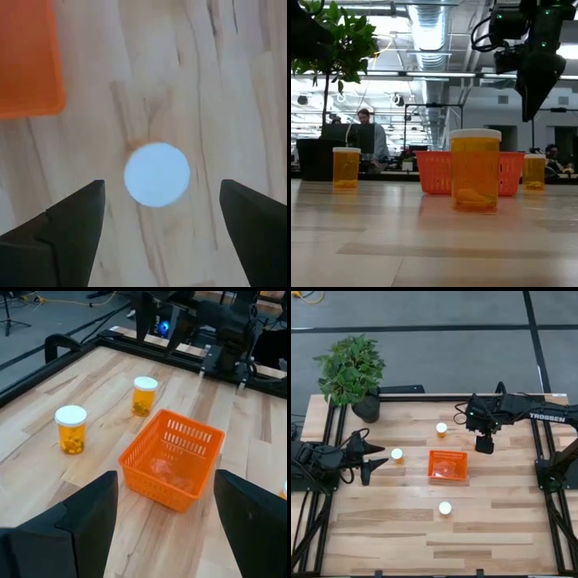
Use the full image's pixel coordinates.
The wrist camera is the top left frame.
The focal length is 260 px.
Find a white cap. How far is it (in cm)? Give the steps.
Location: (156, 174)
Endpoints: (124, 174), (189, 174)
Span in the image = 189 − 124 = 65 px
Actual span ≈ 4.5 cm
Depth = focal length × actual span ÷ span in the image = 260 × 4.5 ÷ 65 = 18.0 cm
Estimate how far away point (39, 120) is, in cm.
22.9
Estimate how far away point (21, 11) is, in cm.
21.3
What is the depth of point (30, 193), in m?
0.24
